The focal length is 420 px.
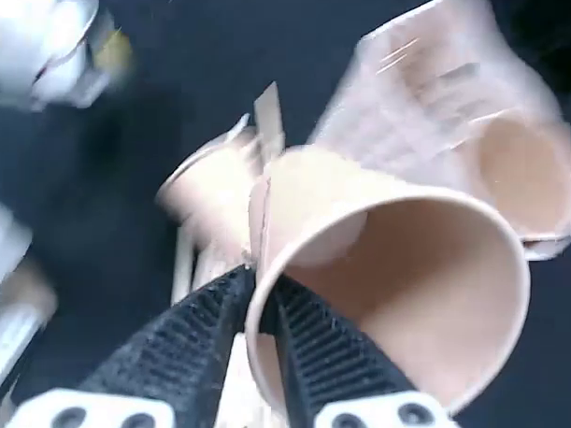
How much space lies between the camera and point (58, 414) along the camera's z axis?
7.3 centimetres

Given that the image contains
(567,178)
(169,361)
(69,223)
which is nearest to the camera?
(169,361)

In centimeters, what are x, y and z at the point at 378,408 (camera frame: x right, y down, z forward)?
(1.7, 3.5, 7.6)

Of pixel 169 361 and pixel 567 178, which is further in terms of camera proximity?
pixel 567 178

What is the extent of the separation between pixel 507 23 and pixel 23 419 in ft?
1.725

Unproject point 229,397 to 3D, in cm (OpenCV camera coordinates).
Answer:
(-4.2, 13.7, 31.8)

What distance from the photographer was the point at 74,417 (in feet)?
0.245

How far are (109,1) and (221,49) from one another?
0.341 feet

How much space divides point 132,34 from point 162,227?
0.565 feet

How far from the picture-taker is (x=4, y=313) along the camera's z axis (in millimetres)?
307

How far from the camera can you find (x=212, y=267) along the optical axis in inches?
13.30

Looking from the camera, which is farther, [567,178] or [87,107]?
[87,107]

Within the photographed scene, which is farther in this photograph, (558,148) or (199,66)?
(199,66)

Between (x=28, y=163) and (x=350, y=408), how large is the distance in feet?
1.122

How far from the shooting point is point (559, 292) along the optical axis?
0.389m

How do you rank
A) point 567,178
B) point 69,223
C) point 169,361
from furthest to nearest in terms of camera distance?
1. point 69,223
2. point 567,178
3. point 169,361

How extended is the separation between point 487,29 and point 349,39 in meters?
0.158

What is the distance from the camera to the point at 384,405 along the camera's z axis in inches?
3.02

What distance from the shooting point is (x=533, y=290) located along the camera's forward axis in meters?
0.385

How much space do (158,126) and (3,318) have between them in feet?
0.597

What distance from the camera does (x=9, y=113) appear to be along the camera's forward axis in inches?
13.40

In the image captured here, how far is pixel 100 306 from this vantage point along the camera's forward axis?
1.050 ft

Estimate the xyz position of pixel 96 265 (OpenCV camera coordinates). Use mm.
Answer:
(-143, 39, 326)
